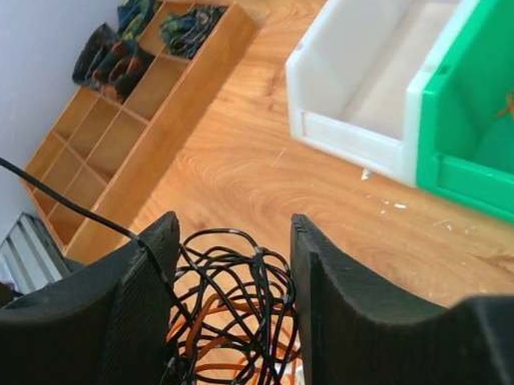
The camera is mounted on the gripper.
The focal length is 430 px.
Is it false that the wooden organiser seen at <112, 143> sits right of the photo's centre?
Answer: Yes
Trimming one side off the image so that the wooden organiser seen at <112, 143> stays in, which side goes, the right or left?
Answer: Right
